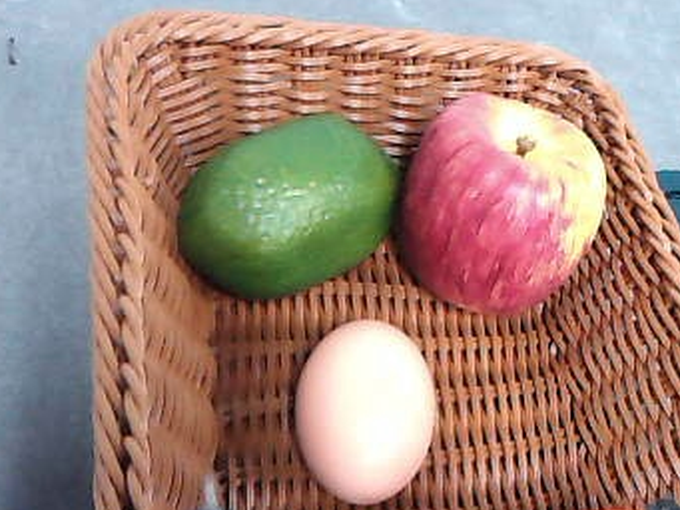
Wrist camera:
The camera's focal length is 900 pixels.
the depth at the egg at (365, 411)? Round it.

27 centimeters

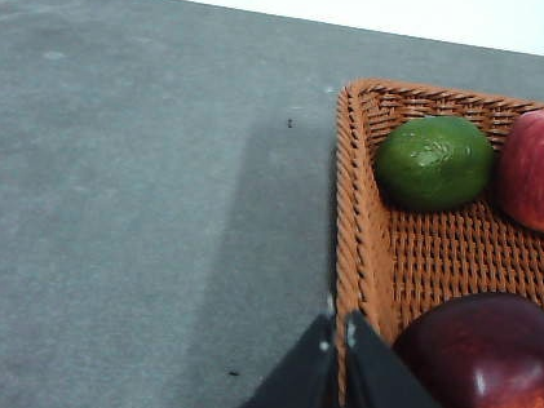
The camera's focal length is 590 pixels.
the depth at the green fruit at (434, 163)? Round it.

33 centimeters

